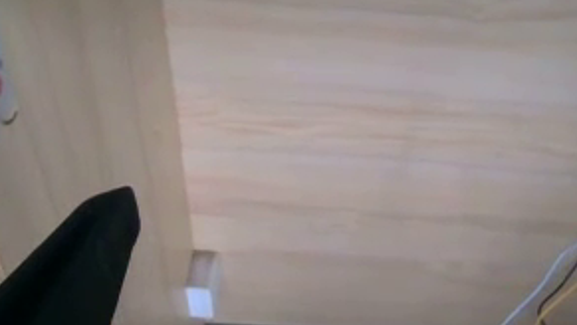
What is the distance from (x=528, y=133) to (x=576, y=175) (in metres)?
0.127

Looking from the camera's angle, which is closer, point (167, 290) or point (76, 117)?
point (76, 117)

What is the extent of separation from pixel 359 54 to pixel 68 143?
0.456 meters

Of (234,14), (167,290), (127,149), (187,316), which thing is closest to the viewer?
(127,149)

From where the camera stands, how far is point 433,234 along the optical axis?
1170 millimetres

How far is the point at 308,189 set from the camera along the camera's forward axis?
111.3 cm

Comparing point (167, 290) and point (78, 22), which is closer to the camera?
point (78, 22)

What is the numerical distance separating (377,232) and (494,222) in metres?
0.204

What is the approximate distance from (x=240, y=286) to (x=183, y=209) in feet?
0.807

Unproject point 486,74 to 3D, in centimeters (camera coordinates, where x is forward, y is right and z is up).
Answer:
(95.5, 28.4, 12.2)

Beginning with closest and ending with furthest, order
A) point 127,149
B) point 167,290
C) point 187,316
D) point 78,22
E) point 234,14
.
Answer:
point 78,22 → point 127,149 → point 234,14 → point 167,290 → point 187,316

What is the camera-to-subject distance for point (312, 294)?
4.247ft

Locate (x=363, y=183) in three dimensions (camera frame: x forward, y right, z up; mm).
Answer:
(1098, 127, -38)

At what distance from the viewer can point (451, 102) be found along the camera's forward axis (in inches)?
38.93

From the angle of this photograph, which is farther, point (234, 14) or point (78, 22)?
point (234, 14)

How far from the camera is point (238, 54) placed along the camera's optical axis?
958 mm

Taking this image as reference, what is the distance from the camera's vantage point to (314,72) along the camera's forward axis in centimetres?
96.9

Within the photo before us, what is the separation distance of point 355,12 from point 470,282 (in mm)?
603

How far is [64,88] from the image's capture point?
61.2 cm

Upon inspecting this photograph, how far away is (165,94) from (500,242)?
633 millimetres

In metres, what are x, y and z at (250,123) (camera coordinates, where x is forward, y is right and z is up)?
(1.031, -0.052, 0.053)

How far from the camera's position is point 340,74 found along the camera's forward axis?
3.178 feet

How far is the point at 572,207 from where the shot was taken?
110.6 cm
